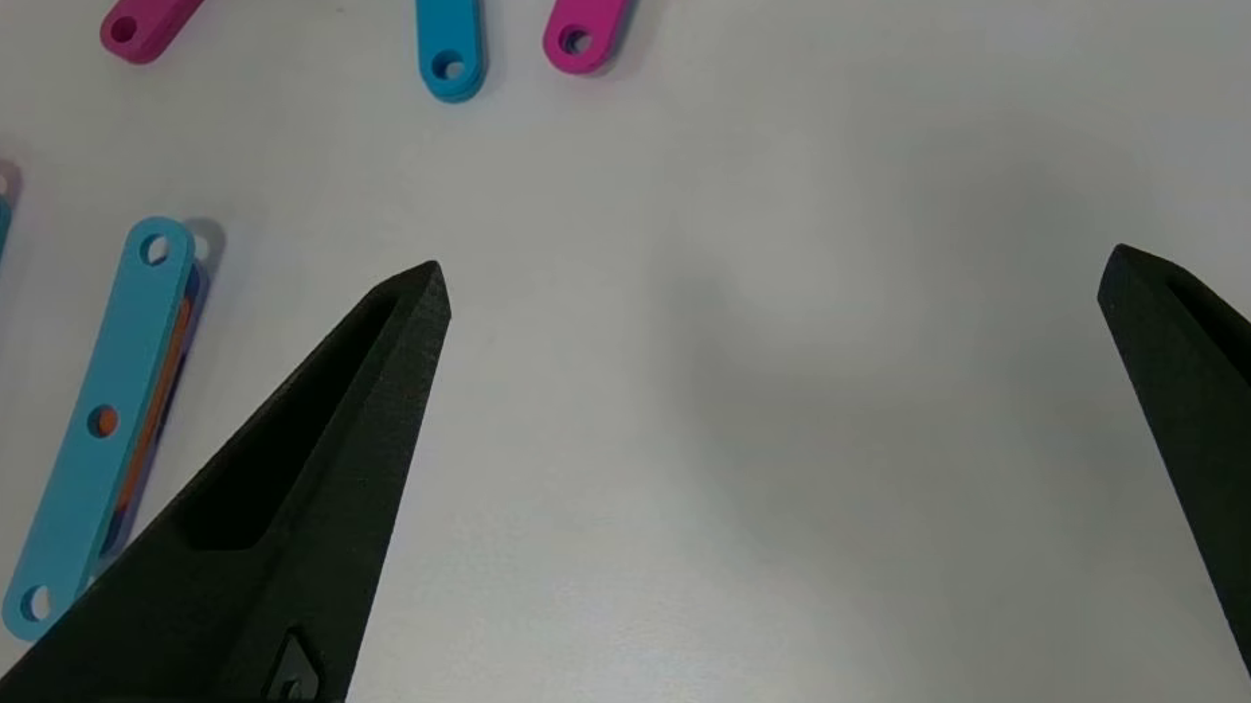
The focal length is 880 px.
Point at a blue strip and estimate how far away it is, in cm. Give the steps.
Position in the image: (71, 523)
Edges: (31, 638), (173, 221)
Span in pixels = sqrt((173 - 31)^2 + (638 - 221)^2) = 441 px
True span ≈ 11.8 cm
Distance from the camera = focal length * true span / span in pixels = 880 * 11.8 / 441 = 23.5 cm
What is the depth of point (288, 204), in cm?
26.1
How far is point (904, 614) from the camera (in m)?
0.22
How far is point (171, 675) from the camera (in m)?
0.07
